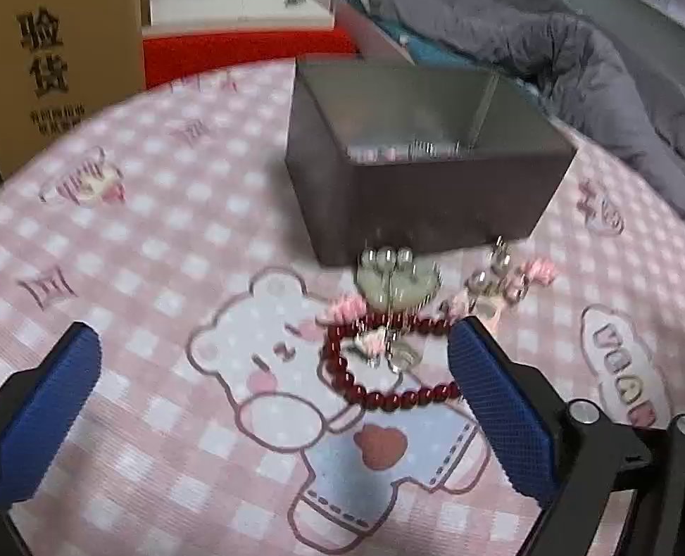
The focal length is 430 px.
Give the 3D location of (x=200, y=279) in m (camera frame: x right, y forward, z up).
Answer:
(-0.065, 0.195, -0.001)

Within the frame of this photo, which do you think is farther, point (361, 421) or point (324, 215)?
point (324, 215)

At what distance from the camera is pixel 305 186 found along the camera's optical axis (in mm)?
220

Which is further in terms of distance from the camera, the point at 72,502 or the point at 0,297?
the point at 0,297

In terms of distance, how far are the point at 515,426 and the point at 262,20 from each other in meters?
1.446

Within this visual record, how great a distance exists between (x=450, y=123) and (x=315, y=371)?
197 millimetres

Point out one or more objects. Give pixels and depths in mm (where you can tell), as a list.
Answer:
- dark red bead bracelet (378, 366)
- round worktop (146, 526): 124 mm
- grey metal tin (420, 183): 184 mm
- pale green pendant (395, 284): 208 mm

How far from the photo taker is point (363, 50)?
1386 mm

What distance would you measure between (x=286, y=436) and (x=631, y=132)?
0.874 metres

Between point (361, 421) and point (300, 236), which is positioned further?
point (300, 236)

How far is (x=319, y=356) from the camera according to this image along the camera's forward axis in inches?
7.24

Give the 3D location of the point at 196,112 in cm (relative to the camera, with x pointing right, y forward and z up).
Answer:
(-10.1, 27.5, 11.4)

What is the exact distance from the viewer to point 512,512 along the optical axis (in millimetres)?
152

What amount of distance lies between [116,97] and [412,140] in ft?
2.939

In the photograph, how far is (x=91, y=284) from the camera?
0.586ft

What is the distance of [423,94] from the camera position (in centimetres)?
25.5

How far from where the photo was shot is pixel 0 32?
1.990 feet

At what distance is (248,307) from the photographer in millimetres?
191
